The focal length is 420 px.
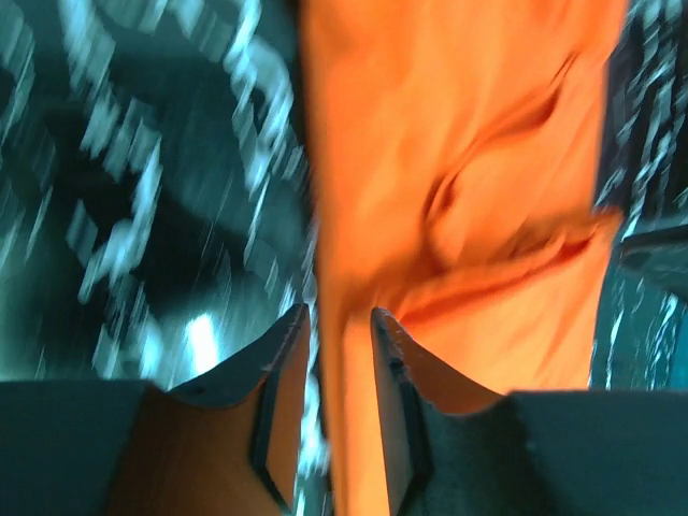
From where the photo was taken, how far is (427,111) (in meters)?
0.18

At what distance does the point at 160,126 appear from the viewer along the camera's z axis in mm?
137

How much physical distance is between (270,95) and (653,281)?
0.25 m

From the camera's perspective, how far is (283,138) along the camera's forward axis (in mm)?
162

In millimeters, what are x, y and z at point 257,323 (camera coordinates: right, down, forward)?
(-37, 25, 174)

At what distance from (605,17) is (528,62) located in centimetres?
7.6

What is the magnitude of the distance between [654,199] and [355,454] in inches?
13.41

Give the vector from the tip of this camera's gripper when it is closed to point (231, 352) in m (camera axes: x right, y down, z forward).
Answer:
(-0.045, 0.017, 0.021)

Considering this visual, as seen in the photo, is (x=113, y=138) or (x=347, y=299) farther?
(x=347, y=299)

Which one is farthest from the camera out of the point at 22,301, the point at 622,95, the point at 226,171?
the point at 622,95

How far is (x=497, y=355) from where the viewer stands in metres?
0.24

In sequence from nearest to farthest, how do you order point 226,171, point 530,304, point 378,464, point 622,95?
point 226,171 → point 378,464 → point 530,304 → point 622,95

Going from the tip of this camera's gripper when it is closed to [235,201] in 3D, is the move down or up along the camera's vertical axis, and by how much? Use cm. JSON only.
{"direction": "up", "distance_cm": 4.2}

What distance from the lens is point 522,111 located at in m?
0.22

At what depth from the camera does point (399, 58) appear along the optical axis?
6.64 inches

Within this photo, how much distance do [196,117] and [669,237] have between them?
28.2cm

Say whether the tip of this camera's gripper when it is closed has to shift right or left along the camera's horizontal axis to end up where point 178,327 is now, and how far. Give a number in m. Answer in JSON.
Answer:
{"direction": "left", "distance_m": 0.060}

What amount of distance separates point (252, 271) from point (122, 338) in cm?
5.2

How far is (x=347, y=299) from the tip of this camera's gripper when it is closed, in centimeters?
3.7

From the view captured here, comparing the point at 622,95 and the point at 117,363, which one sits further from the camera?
the point at 622,95

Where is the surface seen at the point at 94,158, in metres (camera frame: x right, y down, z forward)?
(-0.078, -0.032, 0.129)

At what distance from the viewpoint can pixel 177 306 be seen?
154 millimetres

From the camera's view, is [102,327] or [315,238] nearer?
[102,327]

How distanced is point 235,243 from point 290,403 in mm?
84

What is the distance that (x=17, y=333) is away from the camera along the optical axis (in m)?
0.13

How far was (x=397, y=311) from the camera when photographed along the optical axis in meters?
0.20

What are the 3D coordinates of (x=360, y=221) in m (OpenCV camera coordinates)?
(0.006, -0.017, 0.177)
